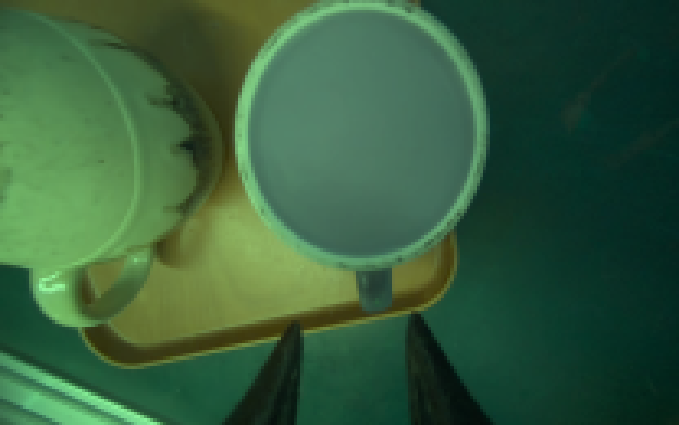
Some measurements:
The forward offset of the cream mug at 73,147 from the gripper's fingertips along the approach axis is 0.015 meters.
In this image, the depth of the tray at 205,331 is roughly 0.180 meters.
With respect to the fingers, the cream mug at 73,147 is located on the left.
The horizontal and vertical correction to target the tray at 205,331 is 0.101 meters to the left and 0.080 meters down.
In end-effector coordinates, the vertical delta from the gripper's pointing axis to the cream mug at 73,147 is 0.065 meters up.
